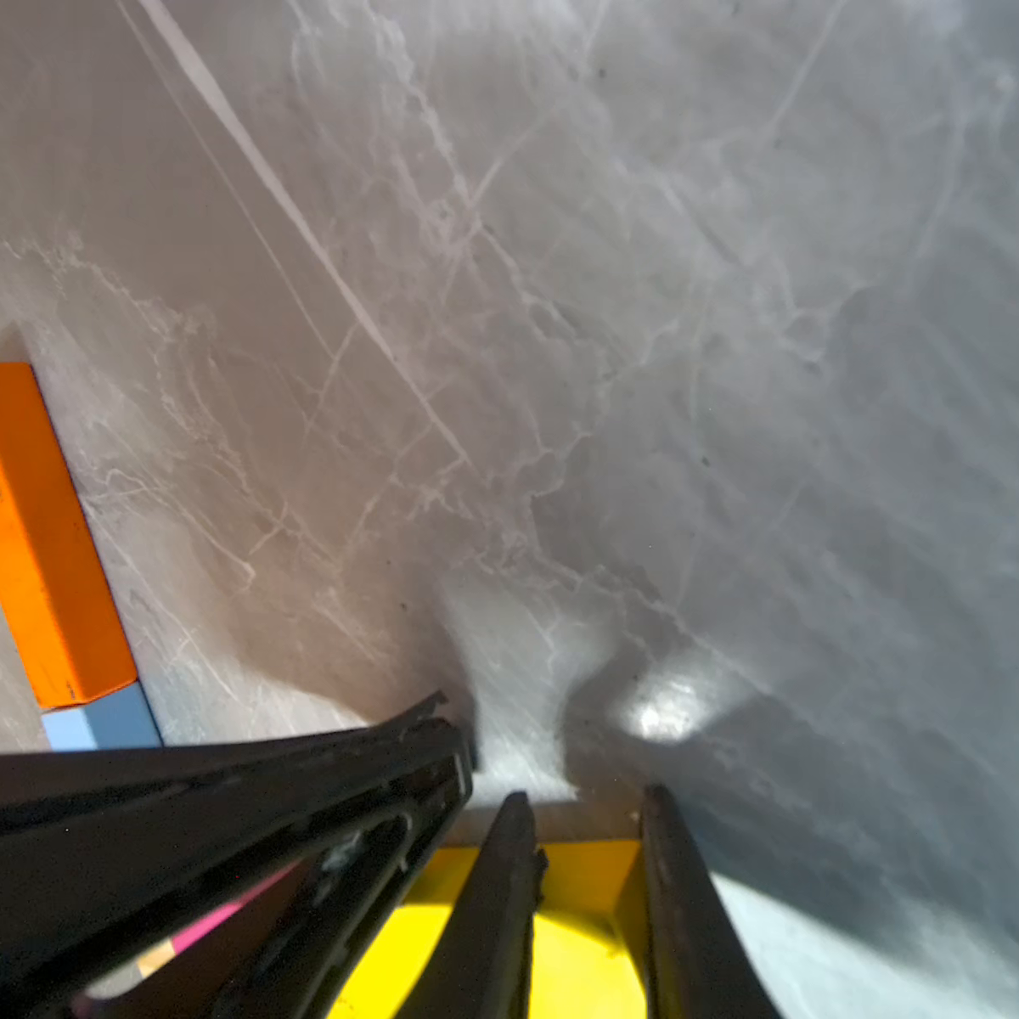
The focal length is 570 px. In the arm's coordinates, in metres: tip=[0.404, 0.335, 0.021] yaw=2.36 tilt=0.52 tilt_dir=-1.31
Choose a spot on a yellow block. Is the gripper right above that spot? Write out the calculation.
Yellow block: pixel (588, 937)
Going straight down, the gripper lands at: (609, 799)
Gap right in the image ~ 0.003 m
Gap up in the image ~ -0.011 m
Image right, in the arm's axes = (cos(yaw), sin(yaw)) = (cos(2.36), sin(2.36)) = (-0.710, 0.704)
Image up, in the arm's axes = (-sin(yaw), cos(yaw)) = (-0.704, -0.710)
Move = gap right * image right + gap up * image up = 0.003 * (-0.710, 0.704) + (-0.011) * (-0.704, -0.710) = (0.006, 0.010) m
Target = tip + move = (0.404, 0.335) + (0.006, 0.010) = (0.410, 0.345) m
Distance to move = sqrt(0.006**2 + 0.010**2) = 0.012 m
Lined up (within 0.02 m)? 0.012 < 0.02, so yes
